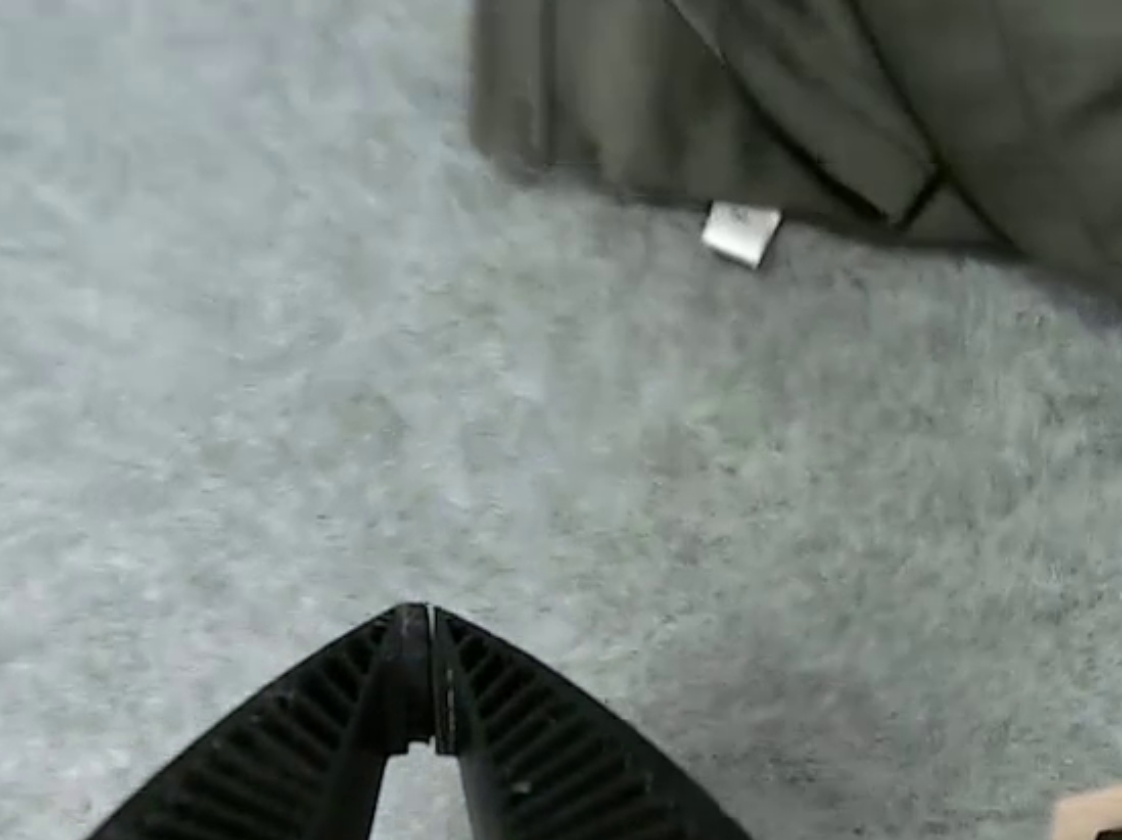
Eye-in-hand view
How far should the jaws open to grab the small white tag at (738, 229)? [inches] 0.6 inches
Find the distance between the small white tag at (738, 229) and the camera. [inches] 8.6 inches
